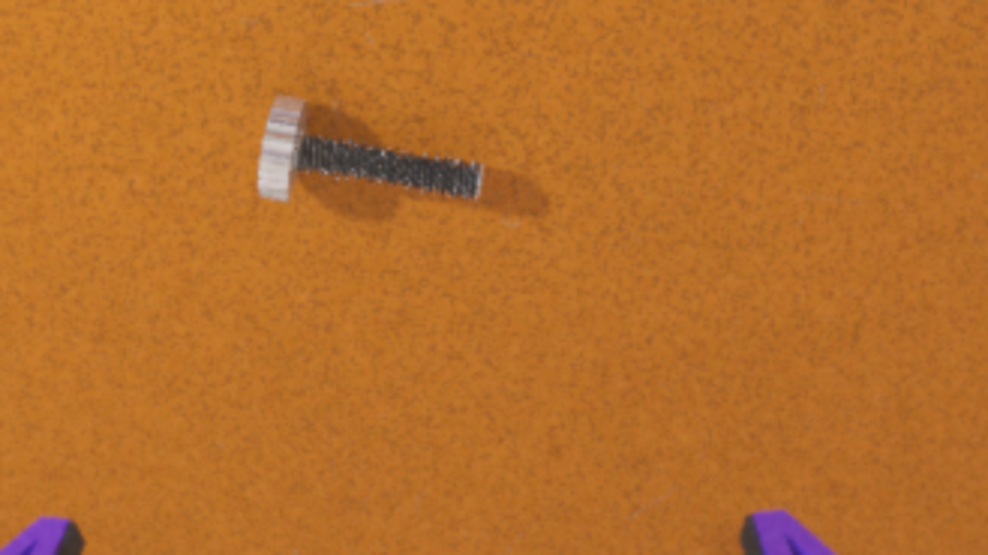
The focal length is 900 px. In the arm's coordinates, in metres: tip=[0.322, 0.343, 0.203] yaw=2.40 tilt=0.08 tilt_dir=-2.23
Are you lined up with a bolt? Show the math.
Bolt: pixel (358, 160)
Spot straight below the gripper: (428, 175)
Error right in the picture: about -0.014 m
Error up in the picture: about 0.011 m
Picture right, in the arm's axes = (cos(yaw), sin(yaw)) = (cos(2.40), sin(2.40)) = (-0.737, 0.675)
Picture up, in the arm's axes = (-sin(yaw), cos(yaw)) = (-0.675, -0.737)
Move = error right * picture right + error up * picture up = -0.014 * (-0.737, 0.675) + 0.011 * (-0.675, -0.737) = (0.003, -0.018) m
New position = tip + move = (0.322, 0.343) + (0.003, -0.018) = (0.325, 0.325) m
Length of the move = sqrt(0.003^2 + (-0.018)^2) = 0.018 m
Lined up (within 0.02 m)? 0.018 < 0.02, so yes
